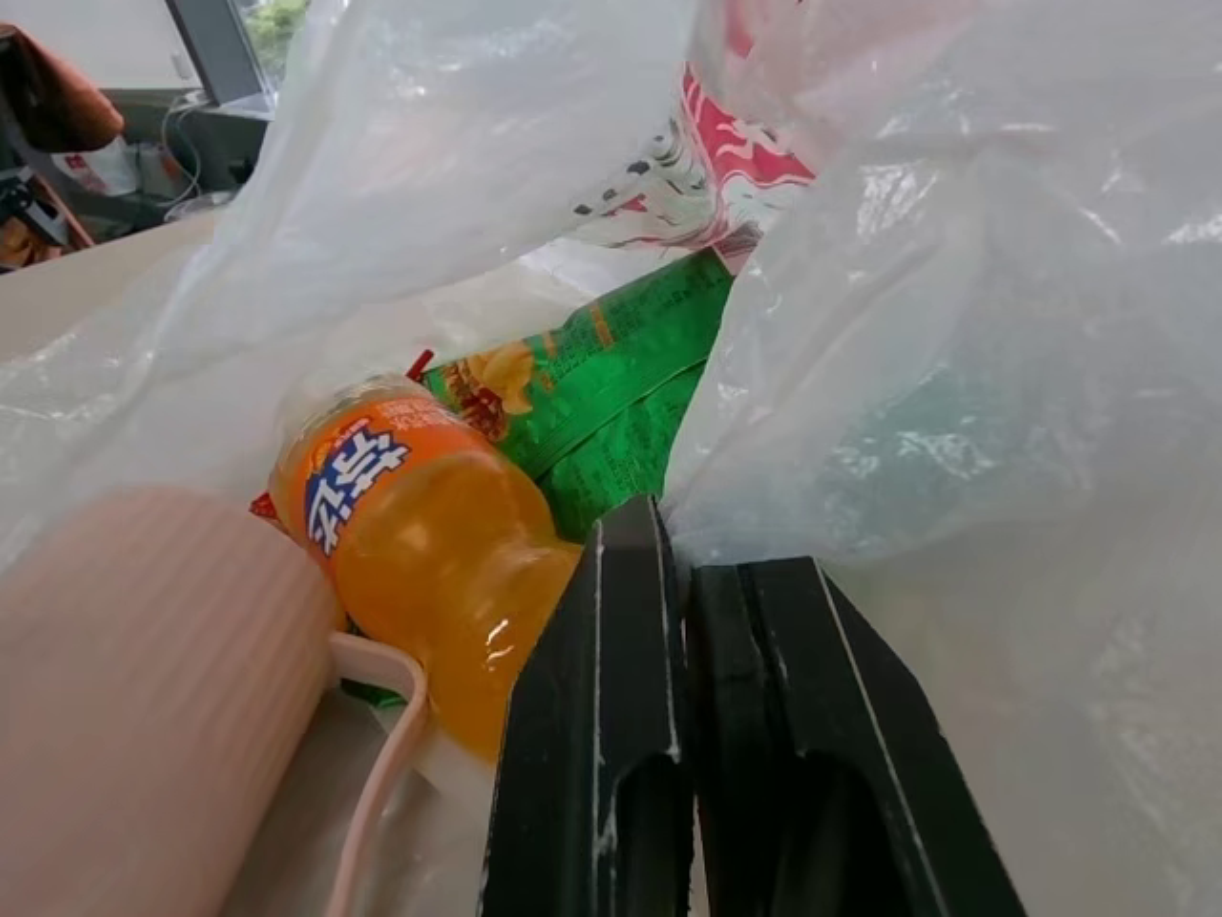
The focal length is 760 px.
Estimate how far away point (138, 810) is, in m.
0.134
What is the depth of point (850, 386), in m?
0.077
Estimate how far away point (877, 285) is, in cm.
7.8
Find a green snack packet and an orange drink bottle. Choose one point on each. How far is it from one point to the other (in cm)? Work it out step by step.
Green snack packet: at (611, 392), depth ≈ 18.3 cm
Orange drink bottle: at (430, 554), depth ≈ 15.8 cm
Gap across the image ≈ 5.3 cm
Depth gap = 18.3 − 15.8 = 2.5 cm
Distance = √(gap across the image² + depth gap²) = √(5.3² + 2.5²) = 5.9 cm
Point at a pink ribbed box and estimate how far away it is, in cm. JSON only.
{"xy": [155, 690], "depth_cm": 14.6}
